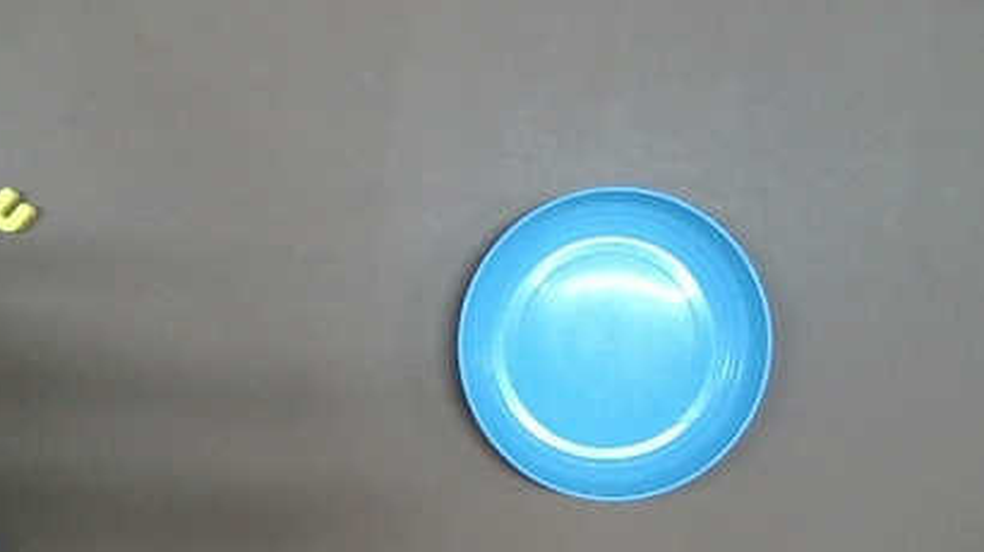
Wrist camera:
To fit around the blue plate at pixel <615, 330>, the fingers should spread 196mm.
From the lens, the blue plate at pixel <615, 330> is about 599mm away.
